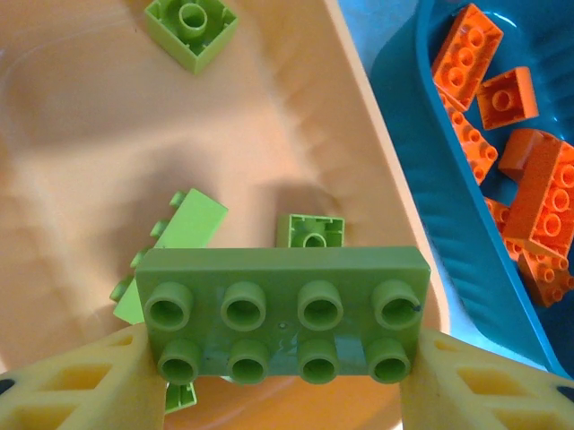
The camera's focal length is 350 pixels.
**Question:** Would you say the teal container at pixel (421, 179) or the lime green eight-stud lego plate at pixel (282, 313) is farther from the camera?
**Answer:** Farther: the teal container

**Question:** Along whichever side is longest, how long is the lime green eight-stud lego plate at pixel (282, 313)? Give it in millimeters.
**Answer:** My estimate is 60 millimeters.

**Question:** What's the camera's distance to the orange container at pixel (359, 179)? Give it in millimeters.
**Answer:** Close to 173 millimeters.

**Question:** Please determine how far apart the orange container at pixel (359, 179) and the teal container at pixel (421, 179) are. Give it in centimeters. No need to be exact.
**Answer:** ~5 centimeters

